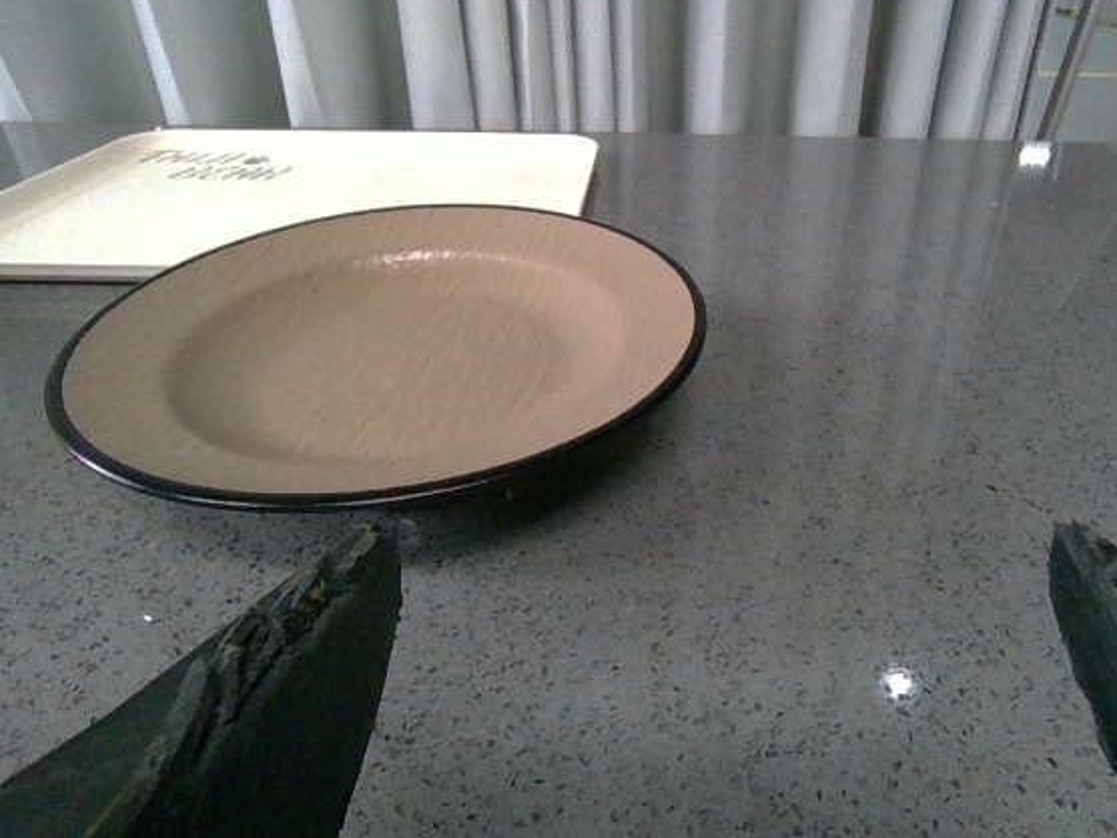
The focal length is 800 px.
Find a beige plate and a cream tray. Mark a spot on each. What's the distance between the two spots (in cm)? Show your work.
Beige plate: at (384, 347), depth ≈ 33.1 cm
Cream tray: at (303, 185), depth ≈ 56.9 cm
Offset across the image ≈ 18.2 cm
Depth offset = 56.9 − 33.1 = 23.8 cm
Total distance = √(offset across the image² + depth offset²) = √(18.2² + 23.8²) = 30.0 cm
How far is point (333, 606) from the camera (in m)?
0.083
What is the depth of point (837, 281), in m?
0.442
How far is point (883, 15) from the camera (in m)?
0.687
